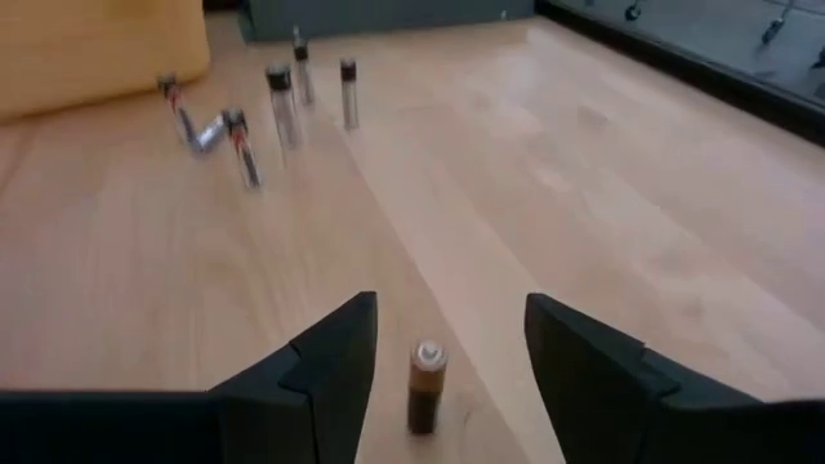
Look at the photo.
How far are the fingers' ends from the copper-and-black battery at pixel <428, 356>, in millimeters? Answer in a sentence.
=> Distance from the claw tips to the copper-and-black battery at pixel <428, 356> is estimated at 15 mm.
